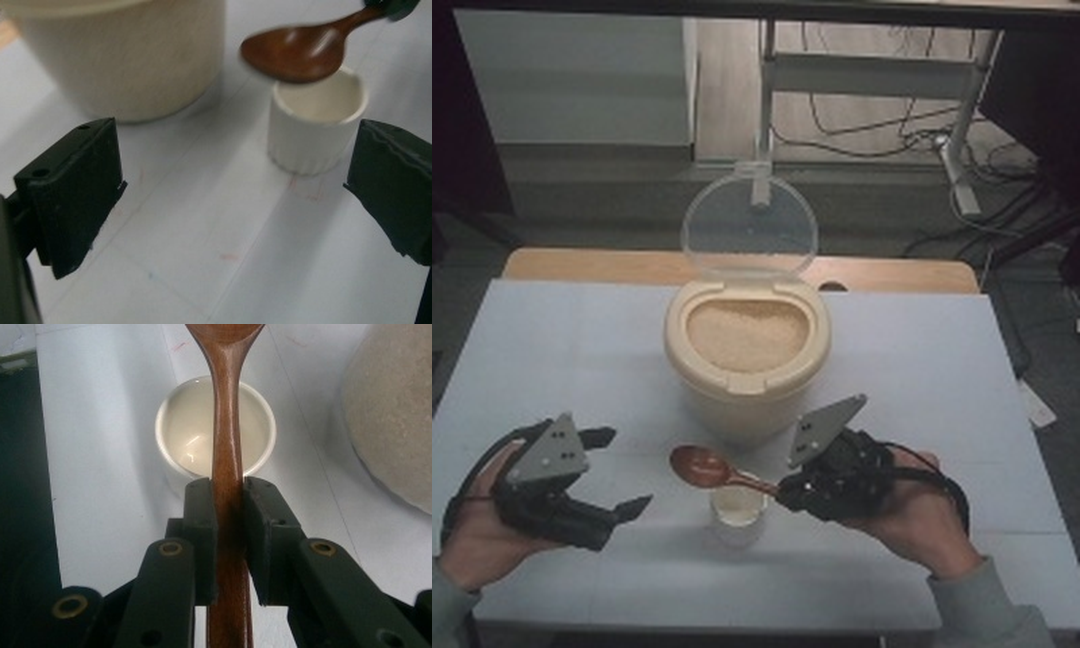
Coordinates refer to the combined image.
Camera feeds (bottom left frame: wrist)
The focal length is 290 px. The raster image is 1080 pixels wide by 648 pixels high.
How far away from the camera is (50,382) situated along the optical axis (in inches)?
9.00

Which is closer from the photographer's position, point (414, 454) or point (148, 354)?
point (414, 454)

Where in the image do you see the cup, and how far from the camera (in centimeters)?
(187, 436), 20.2 centimeters

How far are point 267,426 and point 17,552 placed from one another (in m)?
0.257

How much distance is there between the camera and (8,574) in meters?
0.260

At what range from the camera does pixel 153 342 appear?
9.77 inches

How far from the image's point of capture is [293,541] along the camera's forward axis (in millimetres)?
74

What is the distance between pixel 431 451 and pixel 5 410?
1.167 feet

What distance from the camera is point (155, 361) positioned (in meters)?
0.243

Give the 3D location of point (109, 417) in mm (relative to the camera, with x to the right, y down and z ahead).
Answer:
(-83, -53, 225)

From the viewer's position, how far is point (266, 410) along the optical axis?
15.7 cm

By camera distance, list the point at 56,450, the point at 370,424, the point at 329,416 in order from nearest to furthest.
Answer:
the point at 370,424 → the point at 56,450 → the point at 329,416

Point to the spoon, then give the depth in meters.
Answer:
(227, 446), 0.096 meters

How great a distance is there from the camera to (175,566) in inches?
2.52

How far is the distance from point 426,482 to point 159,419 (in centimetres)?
15.4

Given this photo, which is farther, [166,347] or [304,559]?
[166,347]

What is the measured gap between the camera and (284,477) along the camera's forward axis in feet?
0.728

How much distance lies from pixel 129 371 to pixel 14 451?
0.479 ft

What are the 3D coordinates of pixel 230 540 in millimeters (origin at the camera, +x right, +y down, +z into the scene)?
(4, 17, 92)
